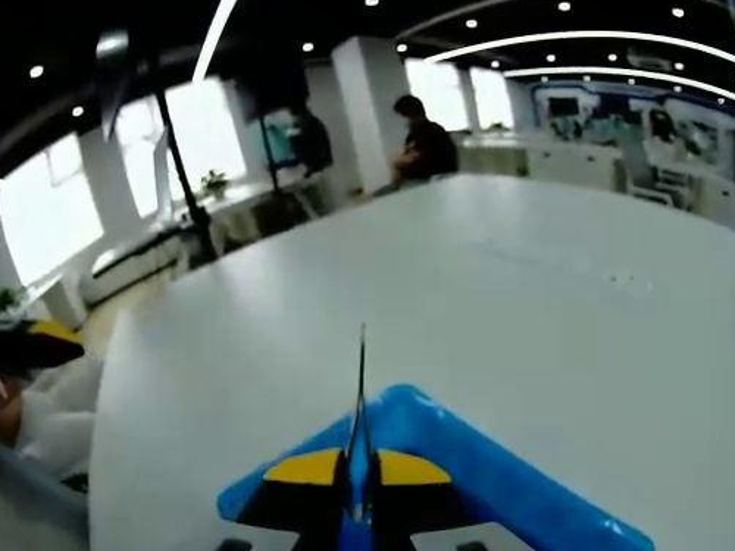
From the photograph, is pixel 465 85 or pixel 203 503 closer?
pixel 203 503

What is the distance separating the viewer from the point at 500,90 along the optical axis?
204.19 inches

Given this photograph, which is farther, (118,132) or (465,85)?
(465,85)

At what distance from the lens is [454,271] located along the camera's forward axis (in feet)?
1.33

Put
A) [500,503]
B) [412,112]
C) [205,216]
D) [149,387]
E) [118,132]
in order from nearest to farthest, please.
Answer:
[500,503] → [149,387] → [205,216] → [412,112] → [118,132]

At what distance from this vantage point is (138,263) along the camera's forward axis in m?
3.26

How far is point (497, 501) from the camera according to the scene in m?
0.12

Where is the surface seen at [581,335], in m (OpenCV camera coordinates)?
(0.204, 0.053, 0.241)

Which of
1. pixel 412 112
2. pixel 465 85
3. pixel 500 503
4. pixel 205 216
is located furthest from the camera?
pixel 465 85

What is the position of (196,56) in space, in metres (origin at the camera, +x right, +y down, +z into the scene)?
(-2.011, -2.722, 2.649)

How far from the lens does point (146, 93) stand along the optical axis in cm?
271.0

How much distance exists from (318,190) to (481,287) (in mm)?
2074

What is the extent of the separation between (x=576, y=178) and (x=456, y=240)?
7.292 feet

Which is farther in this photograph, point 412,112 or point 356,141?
point 356,141

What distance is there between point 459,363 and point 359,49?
157.71 inches

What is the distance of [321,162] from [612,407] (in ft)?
7.51

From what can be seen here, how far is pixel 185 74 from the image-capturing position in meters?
2.91

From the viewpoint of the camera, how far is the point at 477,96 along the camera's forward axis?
500.8cm

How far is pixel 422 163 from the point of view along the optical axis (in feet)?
6.58

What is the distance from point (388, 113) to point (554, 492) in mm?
4052

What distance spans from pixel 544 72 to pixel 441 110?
257.9 cm

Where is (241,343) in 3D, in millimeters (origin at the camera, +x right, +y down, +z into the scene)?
(-148, 78, 338)

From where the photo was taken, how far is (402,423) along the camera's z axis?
167mm
